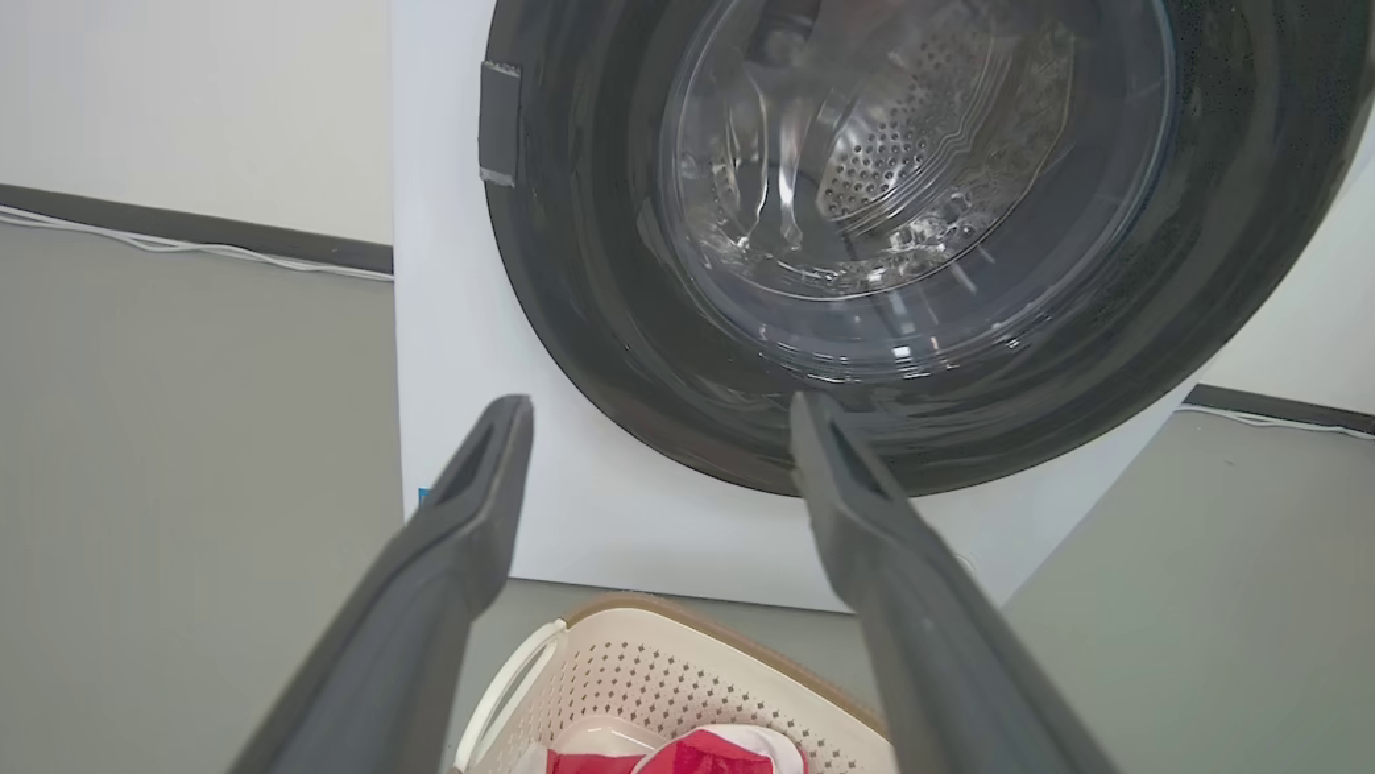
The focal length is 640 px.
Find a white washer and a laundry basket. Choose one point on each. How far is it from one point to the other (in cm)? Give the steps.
White washer: at (637, 524), depth ≈ 57.0 cm
Laundry basket: at (630, 671), depth ≈ 51.2 cm
Offset across the image ≈ 10.2 cm
Depth offset = 57.0 − 51.2 = 5.8 cm
Straight-line distance = √(offset across the image² + depth offset²) = √(10.2² + 5.8²) = 11.7 cm
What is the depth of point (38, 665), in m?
0.491
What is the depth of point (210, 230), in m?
1.021
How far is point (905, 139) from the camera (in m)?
0.438
